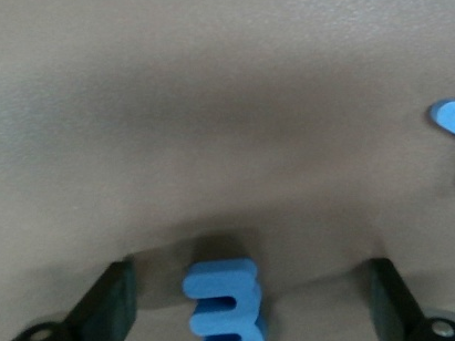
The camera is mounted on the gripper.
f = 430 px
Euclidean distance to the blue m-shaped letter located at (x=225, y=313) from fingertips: 2.6 centimetres.
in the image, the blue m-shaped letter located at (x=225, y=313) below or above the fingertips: Below.
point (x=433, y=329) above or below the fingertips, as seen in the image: Below.
